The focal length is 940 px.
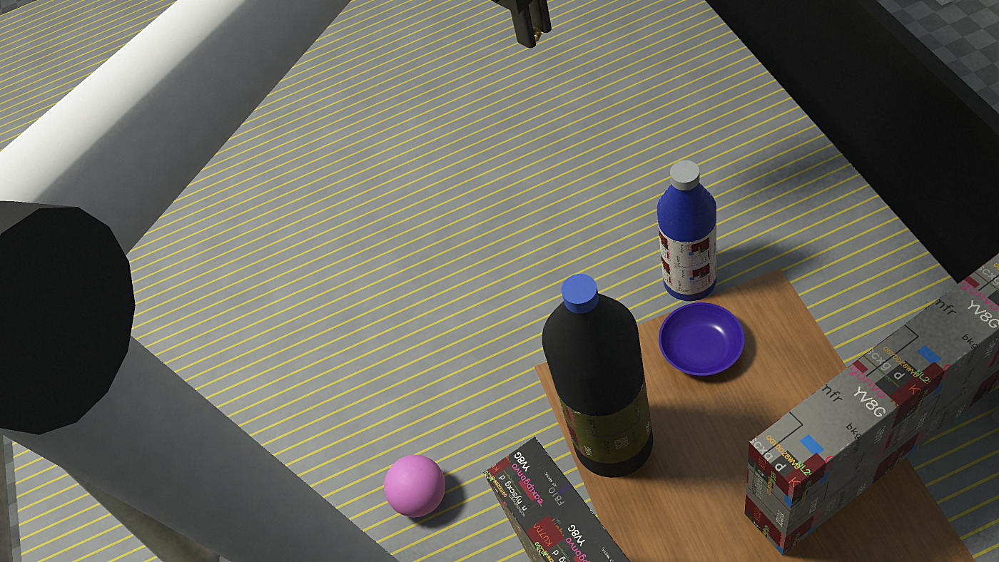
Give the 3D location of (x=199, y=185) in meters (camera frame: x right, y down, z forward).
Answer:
(-0.446, -0.143, 1.390)

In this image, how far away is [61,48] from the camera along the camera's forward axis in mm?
1647

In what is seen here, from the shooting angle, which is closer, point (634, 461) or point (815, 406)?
point (815, 406)

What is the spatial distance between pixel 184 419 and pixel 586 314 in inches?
17.83

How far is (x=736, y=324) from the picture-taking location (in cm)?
106.7

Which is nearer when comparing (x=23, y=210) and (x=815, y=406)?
(x=23, y=210)

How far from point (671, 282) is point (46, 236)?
34.69 inches

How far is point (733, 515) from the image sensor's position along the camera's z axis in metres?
0.968

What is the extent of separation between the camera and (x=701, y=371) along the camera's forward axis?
1.054m

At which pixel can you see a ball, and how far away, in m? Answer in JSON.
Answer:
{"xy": [414, 486], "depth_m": 0.987}

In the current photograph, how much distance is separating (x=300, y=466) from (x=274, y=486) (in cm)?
65.1

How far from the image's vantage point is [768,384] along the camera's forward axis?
104.1 centimetres

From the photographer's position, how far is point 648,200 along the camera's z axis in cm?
121.4

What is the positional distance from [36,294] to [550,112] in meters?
1.095

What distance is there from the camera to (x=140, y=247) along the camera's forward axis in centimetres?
134.3

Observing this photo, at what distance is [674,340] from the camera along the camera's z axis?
42.79 inches

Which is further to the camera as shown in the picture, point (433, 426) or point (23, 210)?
point (433, 426)

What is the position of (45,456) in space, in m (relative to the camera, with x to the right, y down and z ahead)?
(-0.174, 0.067, 0.359)
